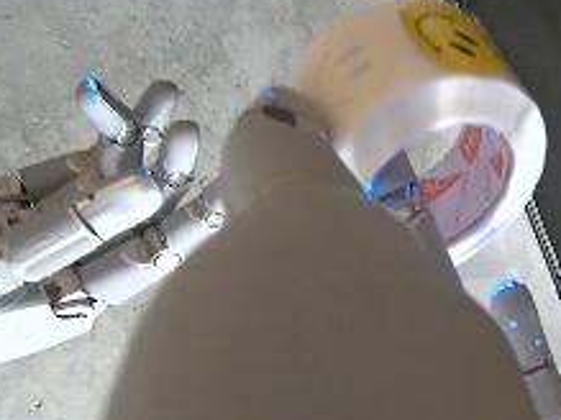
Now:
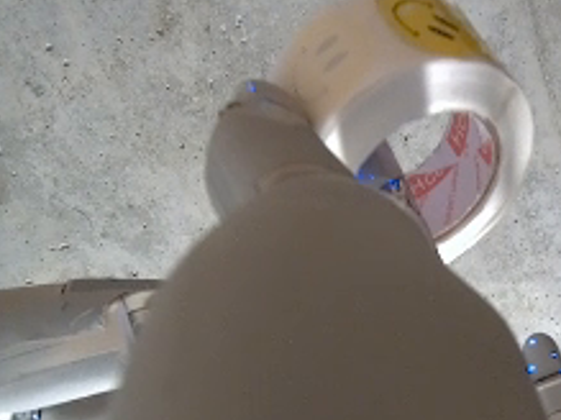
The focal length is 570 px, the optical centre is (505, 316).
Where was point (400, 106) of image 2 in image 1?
moved
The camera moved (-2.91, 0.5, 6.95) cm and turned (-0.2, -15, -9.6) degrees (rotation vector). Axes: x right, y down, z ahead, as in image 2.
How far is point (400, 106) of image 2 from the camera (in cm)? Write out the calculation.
In image 1: it moved, so can't triangulate
Depth by eye ≈ 12.4 cm
